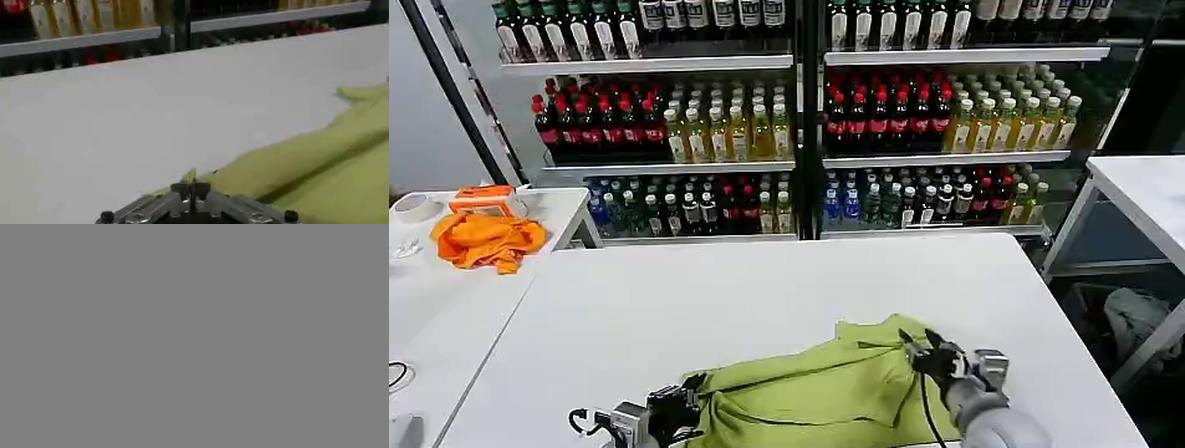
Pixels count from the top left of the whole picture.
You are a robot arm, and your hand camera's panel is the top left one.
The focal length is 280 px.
Please determine whether the shirt at pixel column 341, row 179 is closer to the camera than point column 228, row 137. Reply YES or NO.
Answer: YES
If I'm looking through this camera, how far away is point column 255, row 137 in m?
Answer: 0.318
From the camera's point of view, is point column 110, row 205 or point column 120, row 27 farther away?
Answer: point column 120, row 27
Depth of point column 112, row 4 from the viewer in m?
Answer: 0.966
